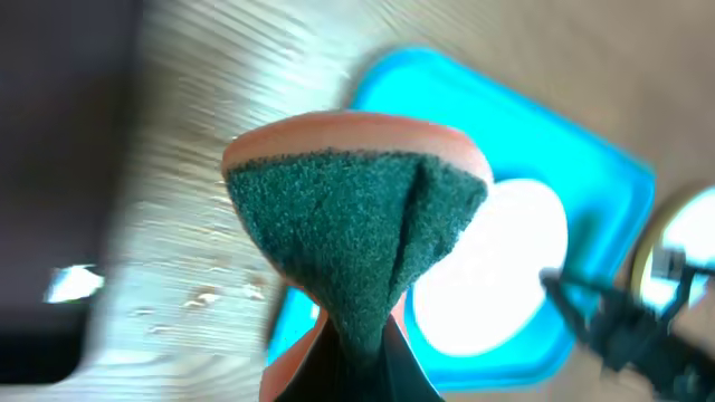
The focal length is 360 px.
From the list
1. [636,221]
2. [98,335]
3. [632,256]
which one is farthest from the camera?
[632,256]

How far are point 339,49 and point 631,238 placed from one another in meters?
0.432

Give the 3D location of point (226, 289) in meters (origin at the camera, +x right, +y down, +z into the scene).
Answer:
(-0.099, 0.066, 0.272)

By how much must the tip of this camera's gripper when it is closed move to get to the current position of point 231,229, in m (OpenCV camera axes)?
(-0.089, -0.014, 0.163)

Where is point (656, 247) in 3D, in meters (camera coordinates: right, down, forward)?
(0.401, 0.061, 0.483)

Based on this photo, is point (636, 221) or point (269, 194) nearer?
point (269, 194)

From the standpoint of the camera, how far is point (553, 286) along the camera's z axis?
38.6 centimetres

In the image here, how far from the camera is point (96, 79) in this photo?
0.639 feet

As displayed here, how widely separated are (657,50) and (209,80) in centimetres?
43.1

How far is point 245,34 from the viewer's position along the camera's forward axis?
0.218m

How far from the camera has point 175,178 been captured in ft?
0.758

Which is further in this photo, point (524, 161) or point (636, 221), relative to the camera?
point (636, 221)

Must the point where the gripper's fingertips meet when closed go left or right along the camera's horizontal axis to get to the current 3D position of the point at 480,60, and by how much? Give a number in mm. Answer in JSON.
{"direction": "right", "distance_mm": 99}

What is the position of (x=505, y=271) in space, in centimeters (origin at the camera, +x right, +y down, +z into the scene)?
(15.6, 7.4, 38.3)

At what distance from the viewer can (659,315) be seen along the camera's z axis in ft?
1.058

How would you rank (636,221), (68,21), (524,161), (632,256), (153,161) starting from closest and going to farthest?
(68,21), (153,161), (524,161), (636,221), (632,256)

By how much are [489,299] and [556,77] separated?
23.0 cm

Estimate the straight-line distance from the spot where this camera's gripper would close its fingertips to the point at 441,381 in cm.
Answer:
36.6

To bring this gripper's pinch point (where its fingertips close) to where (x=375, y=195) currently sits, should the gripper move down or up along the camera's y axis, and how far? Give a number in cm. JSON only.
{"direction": "up", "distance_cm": 3.5}

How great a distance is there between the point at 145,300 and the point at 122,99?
0.136 m

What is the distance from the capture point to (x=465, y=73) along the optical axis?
0.272 m

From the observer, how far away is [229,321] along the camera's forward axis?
0.283m

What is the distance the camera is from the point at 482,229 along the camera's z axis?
350 mm

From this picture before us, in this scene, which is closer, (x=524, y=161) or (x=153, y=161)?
(x=153, y=161)

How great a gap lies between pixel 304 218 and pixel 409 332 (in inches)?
12.98

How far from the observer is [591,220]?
0.420 meters

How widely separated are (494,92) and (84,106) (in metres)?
0.280
